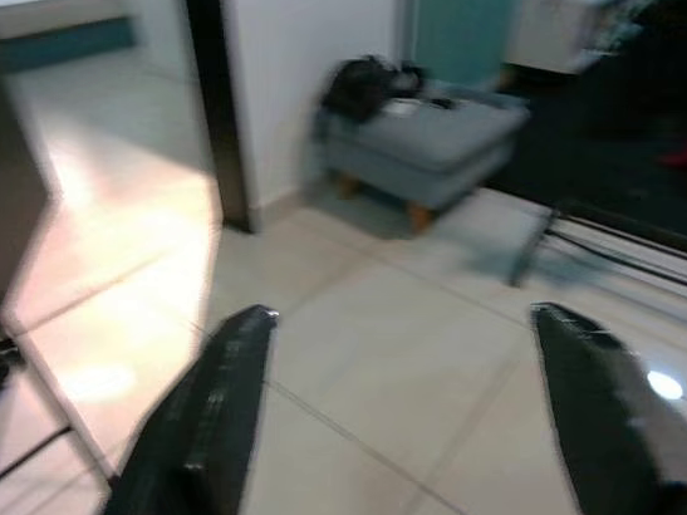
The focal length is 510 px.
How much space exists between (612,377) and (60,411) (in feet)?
3.31

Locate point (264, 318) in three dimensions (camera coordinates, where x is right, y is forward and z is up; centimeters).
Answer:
(-1.6, 10.3, -1.2)

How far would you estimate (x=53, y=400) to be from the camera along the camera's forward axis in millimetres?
901

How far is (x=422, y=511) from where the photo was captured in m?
0.95

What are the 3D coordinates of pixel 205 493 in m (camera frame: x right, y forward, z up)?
(-0.019, 0.070, -0.032)

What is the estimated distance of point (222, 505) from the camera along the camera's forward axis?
75mm

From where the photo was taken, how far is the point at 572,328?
0.10 metres

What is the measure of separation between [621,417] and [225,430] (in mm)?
58

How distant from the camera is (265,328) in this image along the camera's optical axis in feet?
0.34

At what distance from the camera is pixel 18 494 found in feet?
3.16

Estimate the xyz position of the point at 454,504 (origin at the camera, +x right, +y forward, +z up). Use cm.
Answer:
(21.0, 95.8, -46.7)

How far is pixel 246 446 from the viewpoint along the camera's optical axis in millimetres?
87

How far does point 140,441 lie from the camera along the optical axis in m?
0.07

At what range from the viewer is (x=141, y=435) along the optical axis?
7.3 cm
